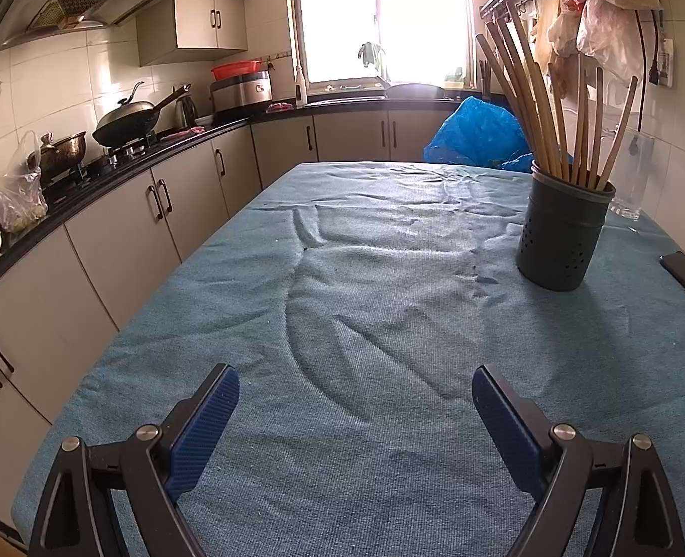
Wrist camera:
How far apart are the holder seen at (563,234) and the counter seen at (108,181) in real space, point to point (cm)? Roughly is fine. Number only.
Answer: 105
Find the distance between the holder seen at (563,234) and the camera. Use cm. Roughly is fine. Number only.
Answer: 20
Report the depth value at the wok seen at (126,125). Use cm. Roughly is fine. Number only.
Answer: 88
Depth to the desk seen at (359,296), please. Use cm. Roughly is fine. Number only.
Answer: 25
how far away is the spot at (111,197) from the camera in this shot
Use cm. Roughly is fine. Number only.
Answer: 72
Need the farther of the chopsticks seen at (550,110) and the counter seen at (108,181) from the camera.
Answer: counter
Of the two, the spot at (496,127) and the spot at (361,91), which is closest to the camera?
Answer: spot at (496,127)
